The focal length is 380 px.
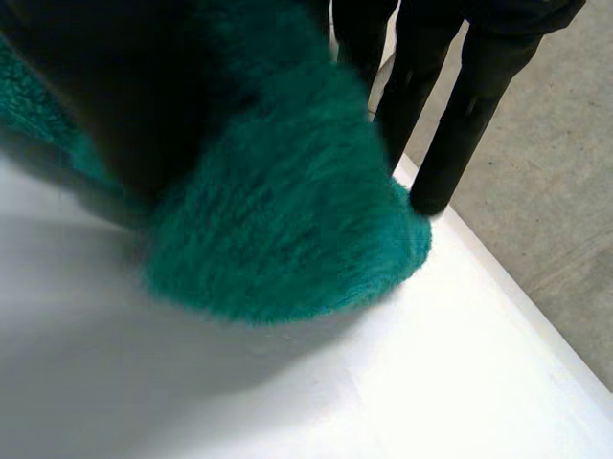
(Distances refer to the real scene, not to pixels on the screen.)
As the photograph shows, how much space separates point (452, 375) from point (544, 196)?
515 millimetres

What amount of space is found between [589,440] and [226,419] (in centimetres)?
32.1

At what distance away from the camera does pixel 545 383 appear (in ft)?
1.022

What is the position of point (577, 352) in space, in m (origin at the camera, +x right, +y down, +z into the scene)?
(0.390, 0.180, 0.532)

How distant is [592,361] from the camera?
0.519 metres

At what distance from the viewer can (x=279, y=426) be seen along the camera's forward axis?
11.0 centimetres

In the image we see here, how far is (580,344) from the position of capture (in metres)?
0.531

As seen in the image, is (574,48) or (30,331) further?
(574,48)

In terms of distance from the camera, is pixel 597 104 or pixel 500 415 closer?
pixel 500 415

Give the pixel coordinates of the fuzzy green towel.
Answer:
(288, 220)

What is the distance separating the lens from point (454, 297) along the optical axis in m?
0.304

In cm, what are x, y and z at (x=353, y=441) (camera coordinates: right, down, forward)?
(1.7, 7.2, 12.5)

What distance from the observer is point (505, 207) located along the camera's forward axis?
0.637 meters

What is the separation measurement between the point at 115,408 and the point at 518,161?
0.703 meters

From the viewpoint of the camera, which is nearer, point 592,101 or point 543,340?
point 543,340

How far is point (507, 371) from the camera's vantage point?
26.8 cm

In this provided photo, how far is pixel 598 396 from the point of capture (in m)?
0.423

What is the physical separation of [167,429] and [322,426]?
5.2 centimetres
